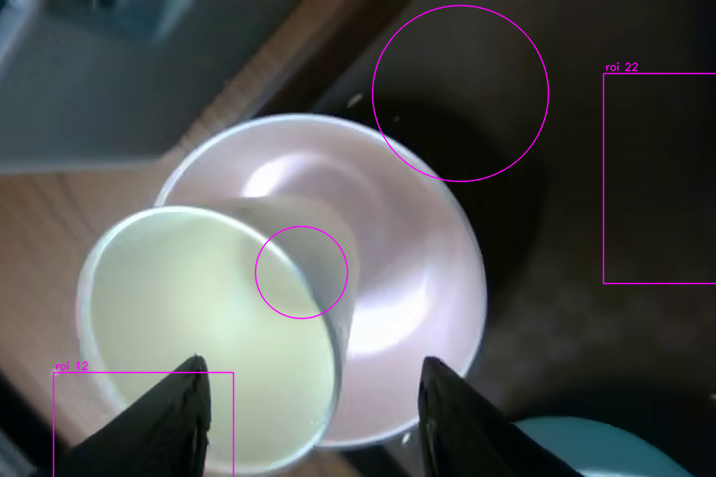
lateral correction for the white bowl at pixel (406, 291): Right.
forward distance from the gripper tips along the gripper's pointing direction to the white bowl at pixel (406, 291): 7.1 centimeters.
